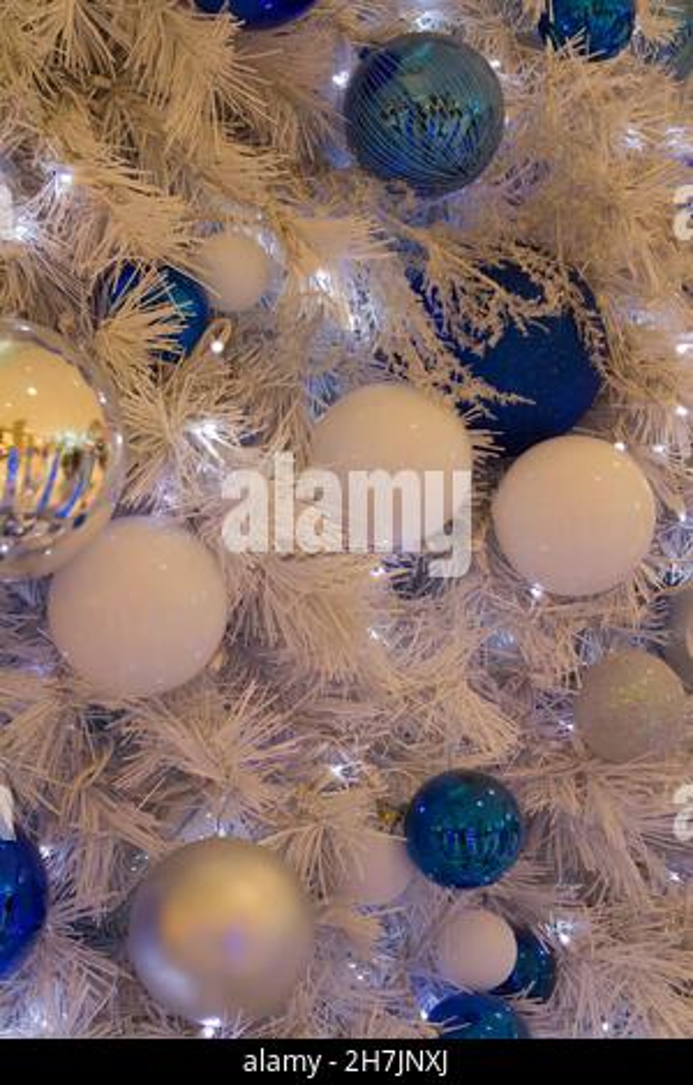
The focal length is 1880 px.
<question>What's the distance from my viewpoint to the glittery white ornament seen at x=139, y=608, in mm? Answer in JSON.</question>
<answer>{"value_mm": 976}</answer>
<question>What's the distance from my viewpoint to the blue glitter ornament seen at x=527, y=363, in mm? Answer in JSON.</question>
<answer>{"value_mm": 1092}</answer>
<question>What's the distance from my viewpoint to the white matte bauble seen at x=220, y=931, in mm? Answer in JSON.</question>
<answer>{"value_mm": 1001}</answer>
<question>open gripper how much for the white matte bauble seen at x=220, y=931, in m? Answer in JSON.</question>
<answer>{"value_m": 0.099}</answer>
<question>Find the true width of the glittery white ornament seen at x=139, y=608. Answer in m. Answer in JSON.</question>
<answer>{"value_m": 0.093}</answer>
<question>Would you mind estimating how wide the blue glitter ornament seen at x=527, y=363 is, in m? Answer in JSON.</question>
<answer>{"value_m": 0.096}</answer>
